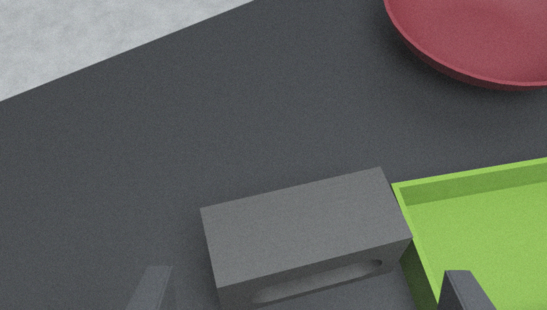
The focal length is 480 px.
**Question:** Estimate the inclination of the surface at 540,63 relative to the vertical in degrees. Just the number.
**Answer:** 65

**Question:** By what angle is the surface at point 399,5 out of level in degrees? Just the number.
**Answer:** 42

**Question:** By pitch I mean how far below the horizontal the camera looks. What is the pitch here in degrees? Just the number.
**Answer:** 56

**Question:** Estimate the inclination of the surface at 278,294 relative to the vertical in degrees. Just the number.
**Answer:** 90

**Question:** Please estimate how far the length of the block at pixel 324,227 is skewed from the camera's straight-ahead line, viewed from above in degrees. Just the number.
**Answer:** 73

